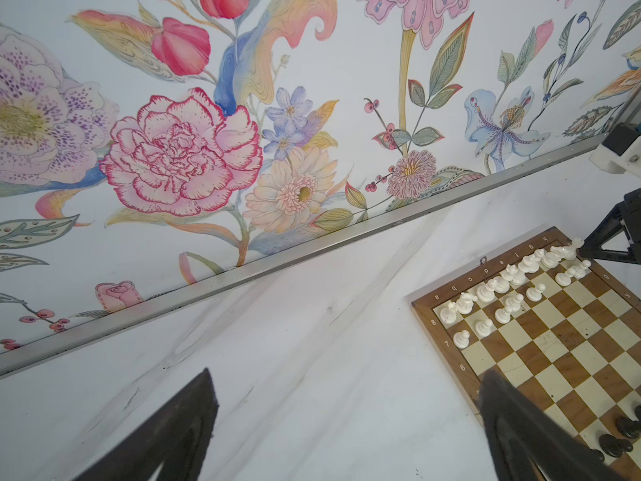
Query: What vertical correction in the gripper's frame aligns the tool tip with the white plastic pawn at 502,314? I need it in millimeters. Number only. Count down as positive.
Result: 129
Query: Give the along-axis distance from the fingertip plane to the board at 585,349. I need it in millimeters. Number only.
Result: 141
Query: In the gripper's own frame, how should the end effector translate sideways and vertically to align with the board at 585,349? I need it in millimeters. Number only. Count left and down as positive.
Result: -256, 144
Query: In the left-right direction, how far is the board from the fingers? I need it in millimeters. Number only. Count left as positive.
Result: -256
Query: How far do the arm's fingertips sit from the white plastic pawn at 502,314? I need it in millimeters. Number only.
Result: 283
